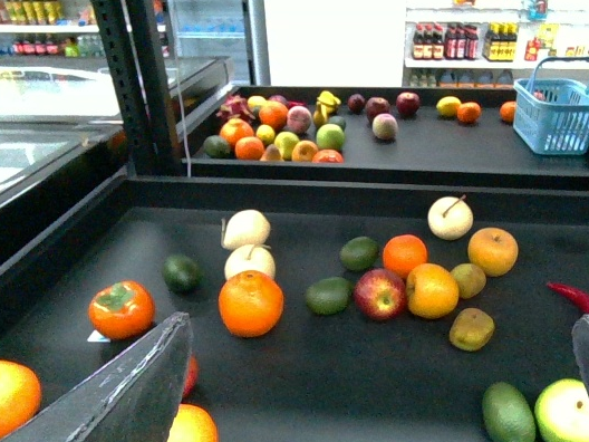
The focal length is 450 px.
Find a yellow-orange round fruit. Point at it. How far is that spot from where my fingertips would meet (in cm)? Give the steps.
Where the fingertips would meet: at (377, 330), depth ≈ 10.0 cm
Yellow-orange round fruit: at (433, 291), depth ≈ 69.2 cm
Ahead = object depth − fingertip depth = 69.2 − 10.0 = 59.2 cm
Right of the fingertips ≈ 13.3 cm
Down from the fingertips ≈ 7.2 cm
Distance = √(ahead² + right² + down²) = √(59.2² + 13.3² + 7.2²) = 61.1 cm
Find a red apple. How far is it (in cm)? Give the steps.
Pixel: (382, 294)
Opposite edges: (379, 268), (379, 320)
Size in pixels = 320 − 268 = 52 px
True size ≈ 8.3 cm
Depth = focal length × true size / size in pixels = 450 × 8.3 / 52 = 71.8 cm
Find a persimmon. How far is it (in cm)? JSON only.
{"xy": [121, 308], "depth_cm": 64.5}
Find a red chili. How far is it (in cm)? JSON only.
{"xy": [582, 300], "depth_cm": 73.6}
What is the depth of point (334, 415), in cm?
57.0
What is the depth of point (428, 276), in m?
0.708
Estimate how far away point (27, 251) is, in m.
0.750
